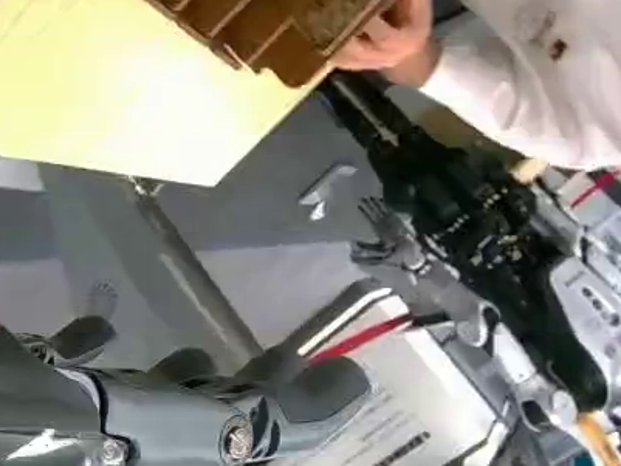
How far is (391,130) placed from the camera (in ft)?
7.924

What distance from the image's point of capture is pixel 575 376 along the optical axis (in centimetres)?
208.2

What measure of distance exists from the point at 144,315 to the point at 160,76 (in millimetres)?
1070

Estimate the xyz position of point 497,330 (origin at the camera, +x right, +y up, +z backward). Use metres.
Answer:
(0.515, -0.272, -2.038)

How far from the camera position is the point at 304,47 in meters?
0.358

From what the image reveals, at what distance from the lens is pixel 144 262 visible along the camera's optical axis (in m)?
1.629

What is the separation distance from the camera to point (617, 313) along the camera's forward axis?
2.140 m

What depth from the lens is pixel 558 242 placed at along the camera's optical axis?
2.294 meters

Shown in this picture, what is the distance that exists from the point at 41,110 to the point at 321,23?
0.234 m

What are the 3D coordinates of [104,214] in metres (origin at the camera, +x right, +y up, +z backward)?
(-0.516, 0.045, -1.620)

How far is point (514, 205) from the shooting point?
227.7 cm

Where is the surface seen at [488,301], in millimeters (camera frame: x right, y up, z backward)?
(496, -191, -2056)

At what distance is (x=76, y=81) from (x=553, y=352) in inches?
74.93

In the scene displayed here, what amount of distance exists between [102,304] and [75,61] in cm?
120.0

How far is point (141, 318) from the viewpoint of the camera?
1.525 m

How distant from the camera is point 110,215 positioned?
1631 mm
